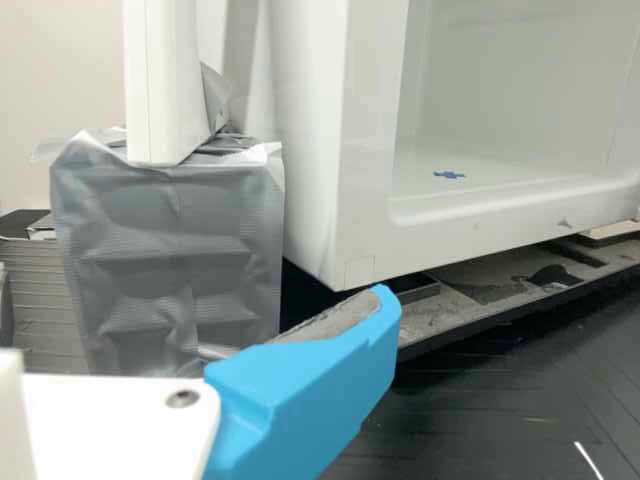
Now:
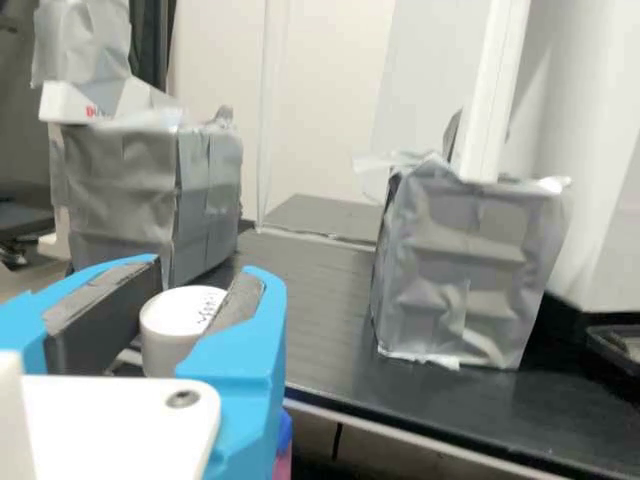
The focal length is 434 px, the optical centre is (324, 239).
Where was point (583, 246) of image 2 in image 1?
[323, 218]
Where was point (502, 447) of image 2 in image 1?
out of view
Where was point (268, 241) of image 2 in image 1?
[30, 254]
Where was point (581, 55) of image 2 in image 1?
out of view
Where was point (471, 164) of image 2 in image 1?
[136, 142]
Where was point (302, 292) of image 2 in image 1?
[37, 324]
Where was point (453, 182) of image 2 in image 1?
[122, 168]
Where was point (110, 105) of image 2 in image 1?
out of view
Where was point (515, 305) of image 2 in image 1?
[253, 303]
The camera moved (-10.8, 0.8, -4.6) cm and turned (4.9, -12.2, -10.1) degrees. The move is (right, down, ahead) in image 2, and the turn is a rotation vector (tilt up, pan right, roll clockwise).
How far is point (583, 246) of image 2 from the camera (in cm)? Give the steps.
Match in image 1: (323, 218)
Lens distortion: small
Without the rotation = (323, 218) rotated by (-4.9, 12.2, 10.1) degrees = (417, 263)
Parallax in x = 417 − 583 = -166 px
Pixels from centre = 417 − 324 = 93 px
Depth = (focal length × move right − pixels from centre × move ahead) / parallax = (434 × (-10.8) − 93 × (-4.6)) / (-166) = (-4687.2 − (-427.8)) / (-166) = -4259.4 / (-166) = 25.7 cm
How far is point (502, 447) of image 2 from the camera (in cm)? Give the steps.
Match in image 1: out of view, so can't triangulate
Depth ≈ 20.2 cm
